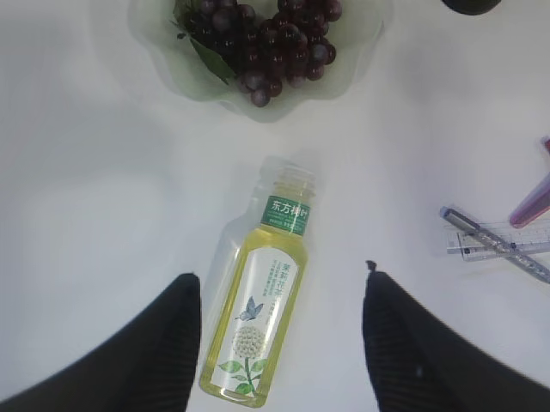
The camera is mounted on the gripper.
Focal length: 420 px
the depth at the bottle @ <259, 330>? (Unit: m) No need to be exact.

0.35

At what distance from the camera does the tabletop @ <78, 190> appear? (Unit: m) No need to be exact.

0.41

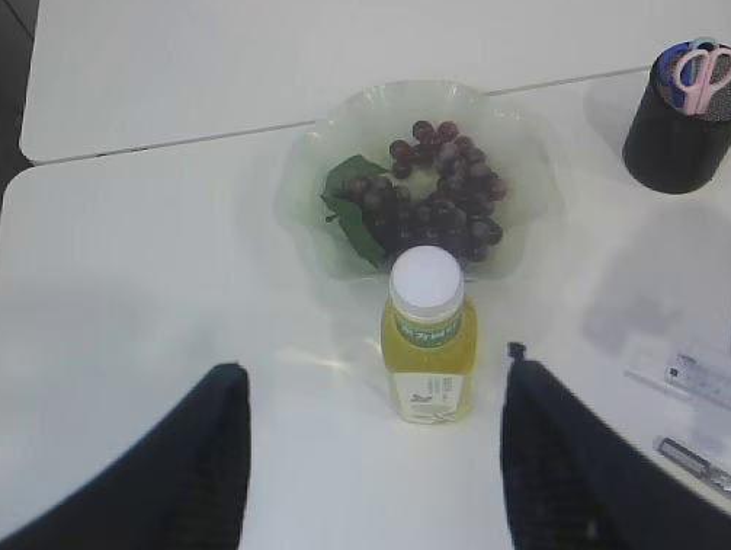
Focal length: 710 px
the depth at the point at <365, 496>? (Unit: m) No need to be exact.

0.54

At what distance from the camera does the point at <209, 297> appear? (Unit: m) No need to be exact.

0.63

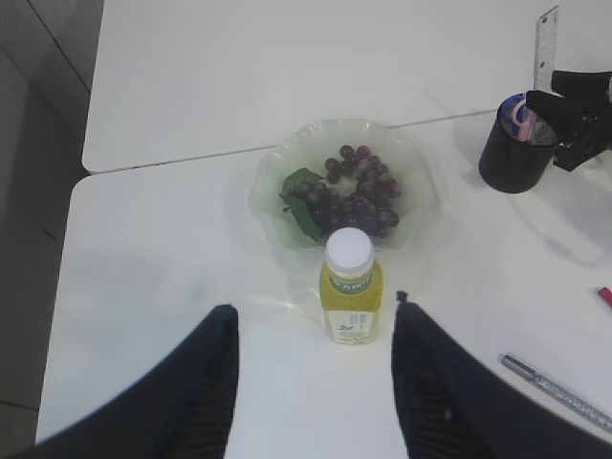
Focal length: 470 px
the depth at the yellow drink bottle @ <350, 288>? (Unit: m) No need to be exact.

0.42

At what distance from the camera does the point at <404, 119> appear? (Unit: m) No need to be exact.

0.72

